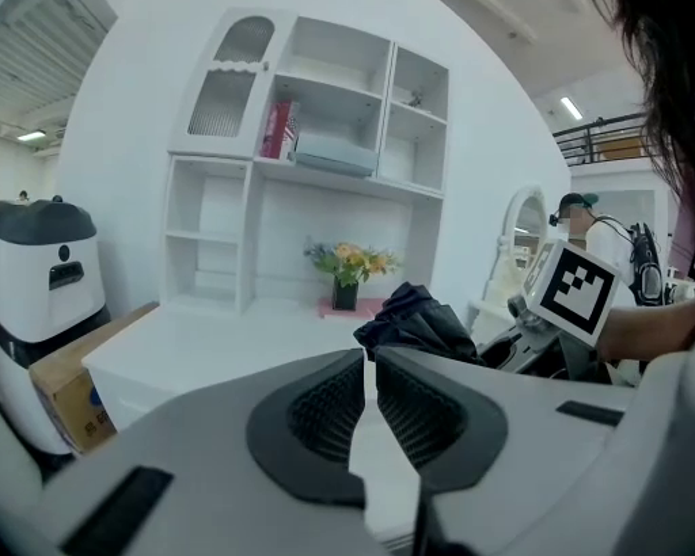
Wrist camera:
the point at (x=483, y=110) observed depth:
85.4 cm.
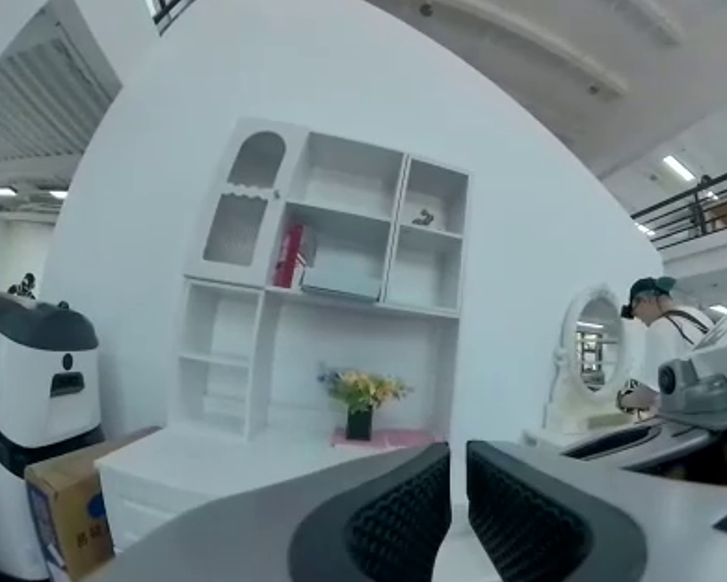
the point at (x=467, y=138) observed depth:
138.8 cm.
